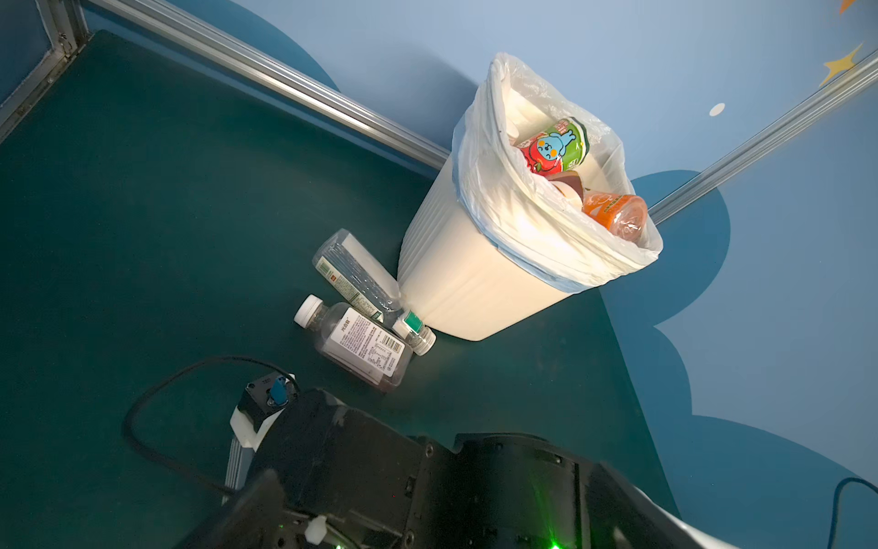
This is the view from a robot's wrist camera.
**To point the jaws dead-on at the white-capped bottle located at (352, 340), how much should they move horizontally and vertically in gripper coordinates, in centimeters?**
You'd move 9.9 centimeters left and 13.0 centimeters down.

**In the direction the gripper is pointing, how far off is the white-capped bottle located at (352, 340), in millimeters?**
About 270 millimeters along the axis.

